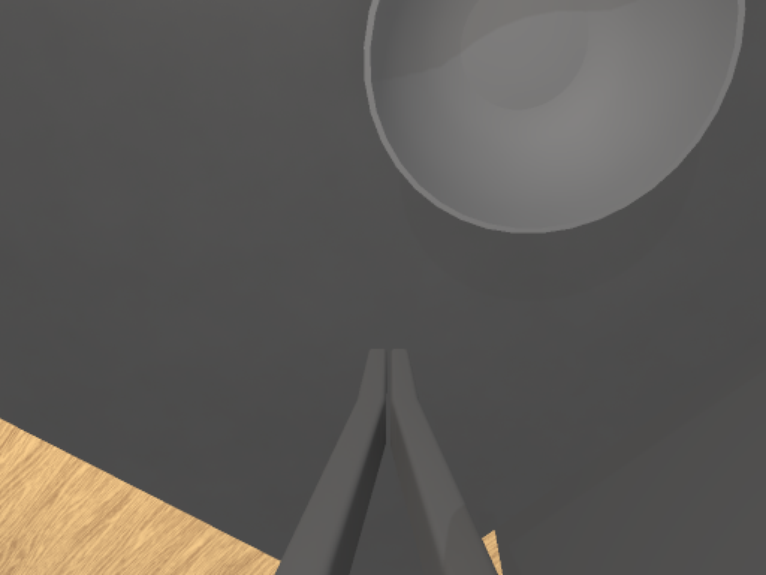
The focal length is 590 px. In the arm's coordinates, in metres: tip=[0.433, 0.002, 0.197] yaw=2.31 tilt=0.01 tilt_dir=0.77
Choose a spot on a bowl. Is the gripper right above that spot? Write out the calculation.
Bowl: pixel (545, 101)
Spot straight below the gripper: (390, 126)
Error right in the picture: about 0.089 m
Error up in the picture: about 0.016 m
Picture right, in the arm's axes = (cos(yaw), sin(yaw)) = (cos(2.31), sin(2.31)) = (-0.674, 0.739)
Picture up, in the arm's axes = (-sin(yaw), cos(yaw)) = (-0.739, -0.674)
Move = error right * picture right + error up * picture up = 0.089 * (-0.674, 0.739) + 0.016 * (-0.739, -0.674) = (-0.072, 0.055) m
Target = tip + move = (0.433, 0.002) + (-0.072, 0.055) = (0.361, 0.057) m
Length of the move = sqrt((-0.072)^2 + 0.055^2) = 0.091 m
Lined up (within 0.02 m)? 0.091 >= 0.02, so no
